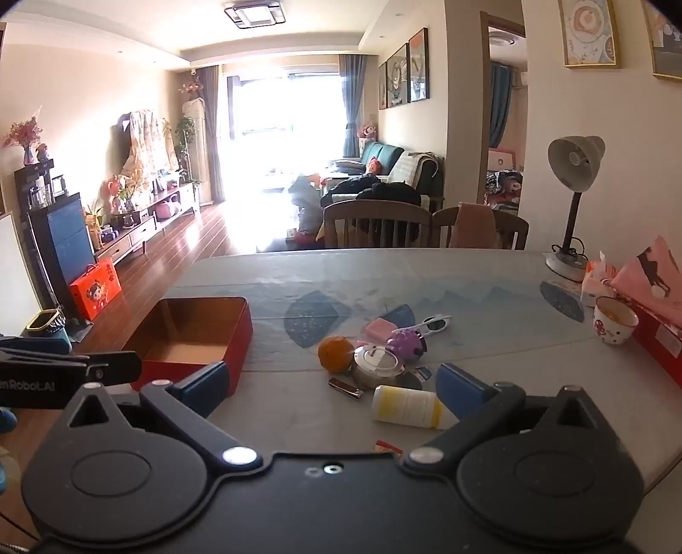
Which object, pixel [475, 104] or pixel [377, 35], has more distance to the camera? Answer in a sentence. Of pixel [475, 104] and pixel [377, 35], the more distant from the viewpoint is pixel [377, 35].
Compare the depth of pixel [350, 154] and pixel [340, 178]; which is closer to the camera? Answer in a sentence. Comparing pixel [350, 154] with pixel [340, 178], the nearer to the camera is pixel [340, 178].
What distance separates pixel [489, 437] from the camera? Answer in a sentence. Seen from the camera, pixel [489, 437] lies at a depth of 0.06 meters.
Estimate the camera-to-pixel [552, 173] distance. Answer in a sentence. Along the camera's viewing axis, pixel [552, 173] is 0.99 meters out.
